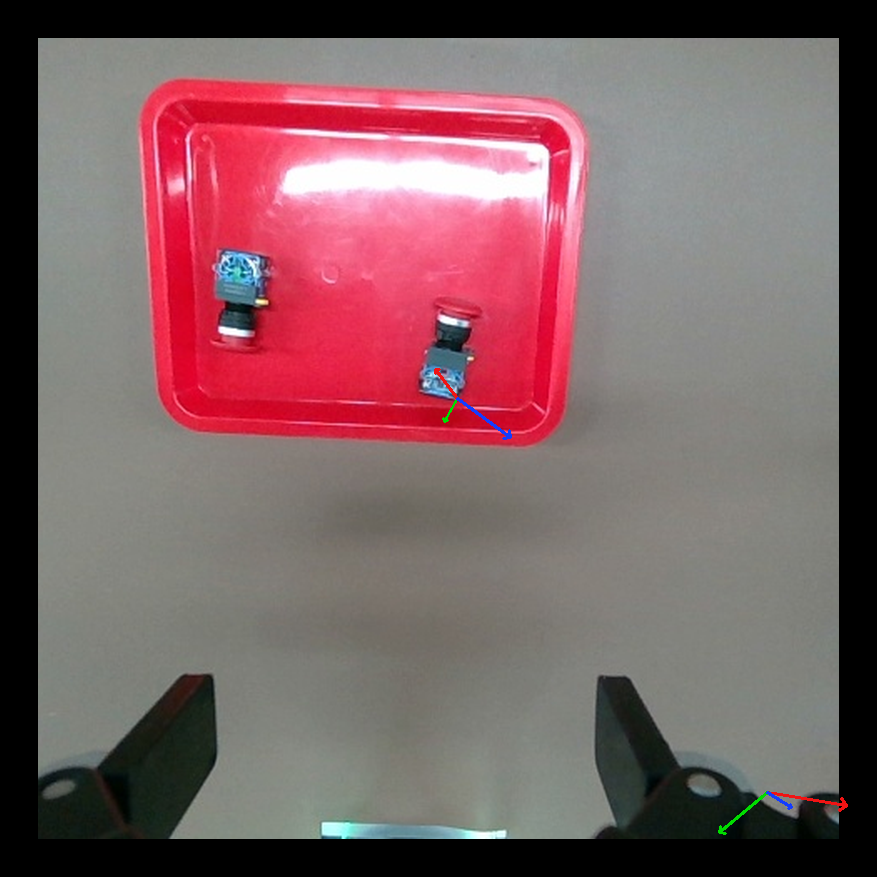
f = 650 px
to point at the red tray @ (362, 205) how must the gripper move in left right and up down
5.9 centimeters to the left and 22.2 centimeters up.

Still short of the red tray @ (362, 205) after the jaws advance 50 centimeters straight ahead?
No.

